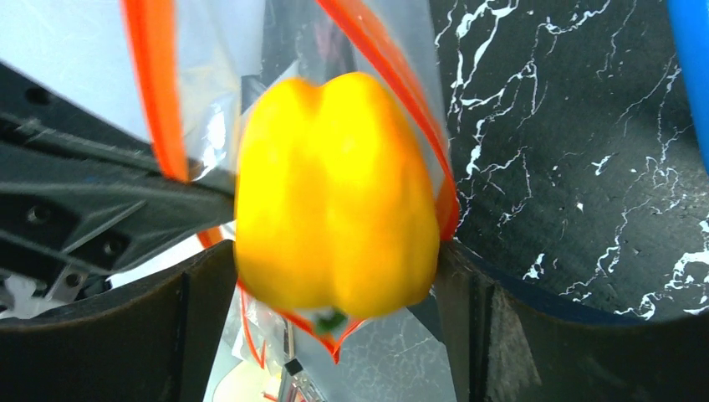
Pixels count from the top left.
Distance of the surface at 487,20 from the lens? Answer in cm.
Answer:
29.6cm
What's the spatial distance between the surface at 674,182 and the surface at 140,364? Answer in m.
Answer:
0.297m
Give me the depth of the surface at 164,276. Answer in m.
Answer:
0.100m
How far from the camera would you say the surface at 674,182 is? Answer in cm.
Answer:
22.9cm
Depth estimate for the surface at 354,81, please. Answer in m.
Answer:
0.120m
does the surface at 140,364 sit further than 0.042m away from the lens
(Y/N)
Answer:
Y
